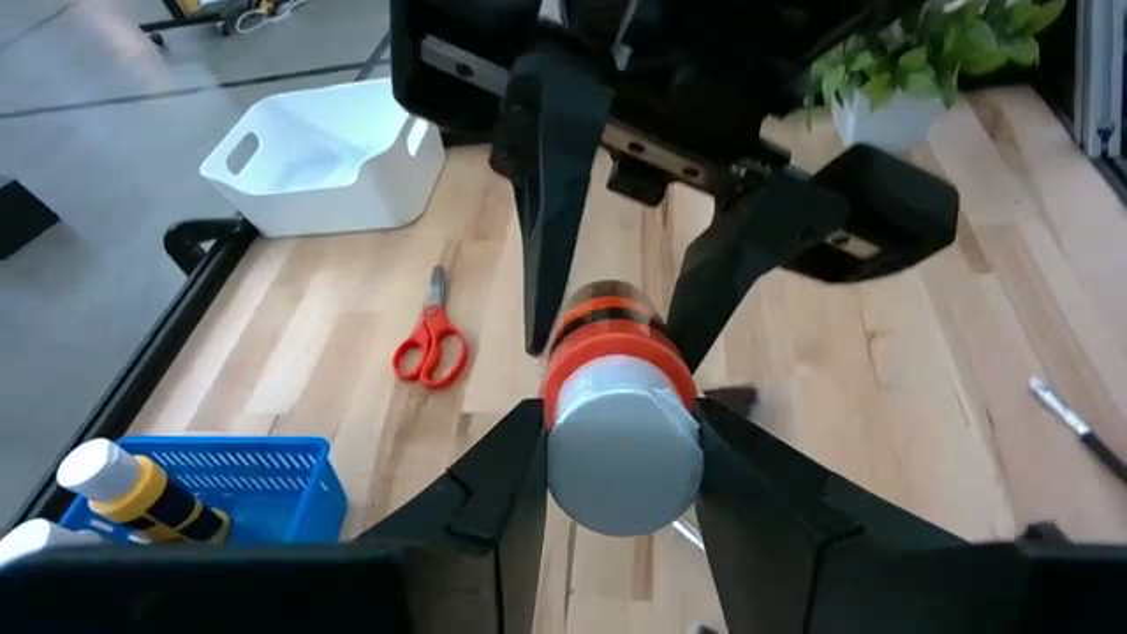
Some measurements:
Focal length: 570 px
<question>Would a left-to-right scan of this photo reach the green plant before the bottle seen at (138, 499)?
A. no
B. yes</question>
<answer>A</answer>
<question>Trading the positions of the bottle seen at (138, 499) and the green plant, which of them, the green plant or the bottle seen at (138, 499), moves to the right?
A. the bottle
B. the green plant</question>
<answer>A</answer>
